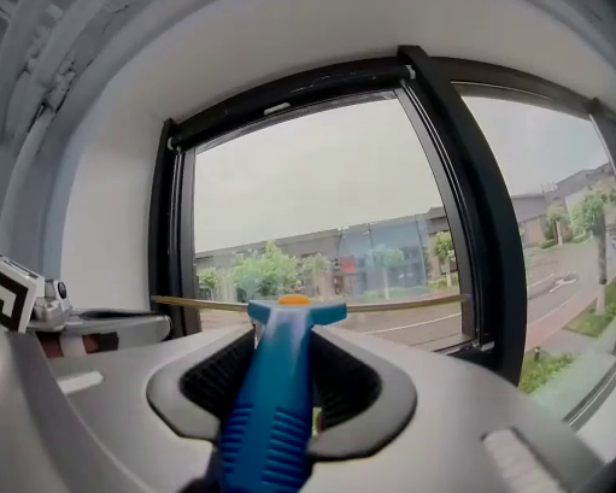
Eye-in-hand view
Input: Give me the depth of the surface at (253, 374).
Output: 2.8 inches
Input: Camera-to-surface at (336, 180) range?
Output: 19.6 inches
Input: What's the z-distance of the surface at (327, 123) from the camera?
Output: 20.3 inches
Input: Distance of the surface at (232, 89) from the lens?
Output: 18.2 inches
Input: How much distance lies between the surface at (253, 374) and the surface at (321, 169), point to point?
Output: 20.7 inches
